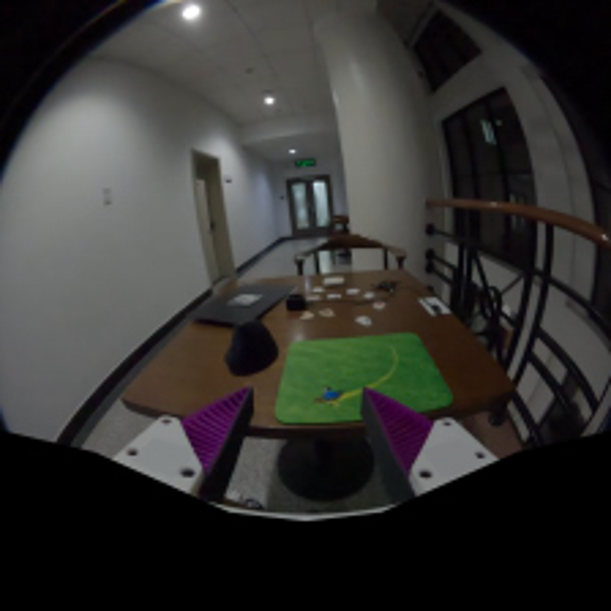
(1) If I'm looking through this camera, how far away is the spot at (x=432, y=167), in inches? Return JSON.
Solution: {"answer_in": 53.6}
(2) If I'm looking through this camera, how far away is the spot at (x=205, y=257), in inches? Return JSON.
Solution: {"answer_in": 122.3}
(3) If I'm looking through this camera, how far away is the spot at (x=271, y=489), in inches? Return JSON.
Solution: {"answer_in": 30.8}
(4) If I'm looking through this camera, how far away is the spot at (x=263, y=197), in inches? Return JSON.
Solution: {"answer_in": 219.2}
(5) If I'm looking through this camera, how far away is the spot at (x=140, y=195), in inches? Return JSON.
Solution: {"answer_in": 66.7}
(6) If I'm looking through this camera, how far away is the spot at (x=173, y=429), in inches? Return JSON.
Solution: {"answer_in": 3.5}
